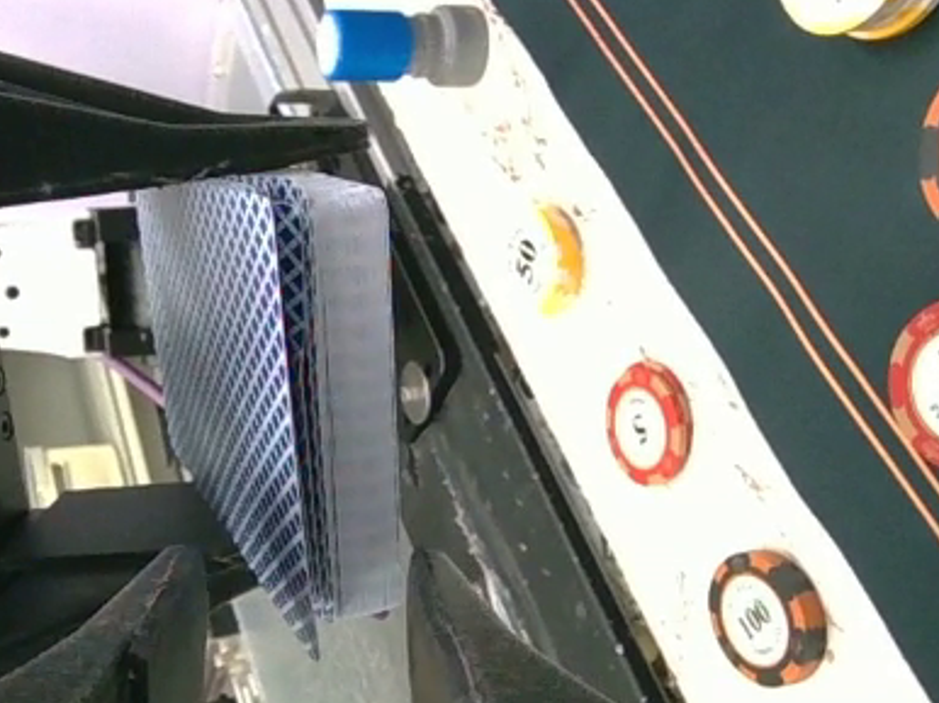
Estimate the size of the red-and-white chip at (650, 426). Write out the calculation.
Physical span ≈ 4.1 cm
Opposite edges: (650, 361), (650, 485)
Apparent span = 485 - 361 = 124 px
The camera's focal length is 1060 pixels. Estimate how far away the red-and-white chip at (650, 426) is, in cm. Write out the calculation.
Depth = focal length × physical span / apparent span = 1060 × 4.1 / 124 = 35.0 cm
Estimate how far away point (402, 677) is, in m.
0.588
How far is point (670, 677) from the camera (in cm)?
36.8
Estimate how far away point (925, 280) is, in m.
0.249
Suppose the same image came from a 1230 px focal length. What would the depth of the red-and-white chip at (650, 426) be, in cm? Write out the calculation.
Depth = focal length × physical span / apparent span = 1230 × 4.1 / 124 = 40.7 cm
